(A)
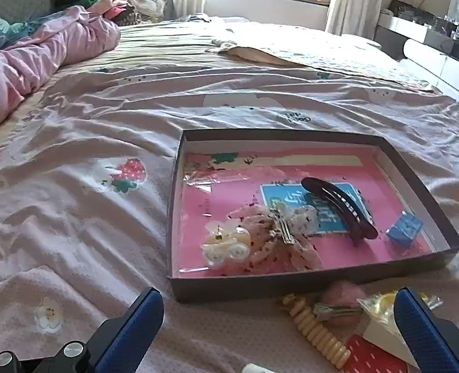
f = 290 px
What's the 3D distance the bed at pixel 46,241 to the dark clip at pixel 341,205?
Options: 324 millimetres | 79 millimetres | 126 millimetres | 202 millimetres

324 millimetres

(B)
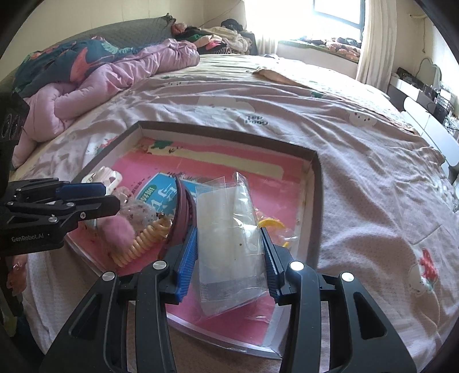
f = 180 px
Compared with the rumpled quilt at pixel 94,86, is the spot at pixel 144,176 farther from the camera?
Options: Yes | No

No

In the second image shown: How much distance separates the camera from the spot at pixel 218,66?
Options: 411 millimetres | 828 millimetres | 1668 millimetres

828 millimetres

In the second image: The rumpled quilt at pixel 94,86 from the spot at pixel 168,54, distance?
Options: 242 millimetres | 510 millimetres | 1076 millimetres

510 millimetres

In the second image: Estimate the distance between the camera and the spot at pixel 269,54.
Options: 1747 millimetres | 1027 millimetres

1747 millimetres

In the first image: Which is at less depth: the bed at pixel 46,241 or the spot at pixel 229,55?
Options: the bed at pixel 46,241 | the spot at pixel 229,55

the bed at pixel 46,241

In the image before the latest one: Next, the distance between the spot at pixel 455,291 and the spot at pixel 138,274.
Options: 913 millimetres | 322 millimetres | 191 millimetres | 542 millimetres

322 millimetres

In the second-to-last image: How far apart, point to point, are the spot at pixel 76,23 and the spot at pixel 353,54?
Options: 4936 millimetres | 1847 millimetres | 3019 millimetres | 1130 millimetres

1130 millimetres

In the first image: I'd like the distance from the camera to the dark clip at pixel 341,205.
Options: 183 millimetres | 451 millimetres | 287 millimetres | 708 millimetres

287 millimetres

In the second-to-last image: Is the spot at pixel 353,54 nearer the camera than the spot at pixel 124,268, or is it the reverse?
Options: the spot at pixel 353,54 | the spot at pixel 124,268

the spot at pixel 124,268

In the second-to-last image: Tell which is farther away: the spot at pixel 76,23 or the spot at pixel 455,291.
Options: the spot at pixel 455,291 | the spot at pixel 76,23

the spot at pixel 76,23

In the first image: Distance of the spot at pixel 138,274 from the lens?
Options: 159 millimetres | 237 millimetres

237 millimetres

